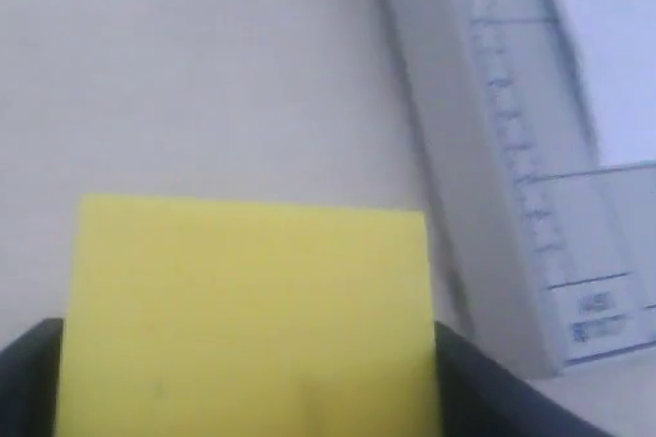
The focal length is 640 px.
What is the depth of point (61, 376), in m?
0.096
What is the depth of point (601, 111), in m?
0.199
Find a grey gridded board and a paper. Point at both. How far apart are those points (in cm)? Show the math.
Grey gridded board: pixel (564, 241), depth ≈ 18.2 cm
Paper: pixel (248, 399), depth ≈ 9.9 cm
Gap across the image ≈ 9.0 cm
Depth gap = 18.2 − 9.9 = 8.3 cm
Distance = √(gap across the image² + depth gap²) = √(9.0² + 8.3²) = 12.2 cm
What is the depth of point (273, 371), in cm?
10.0
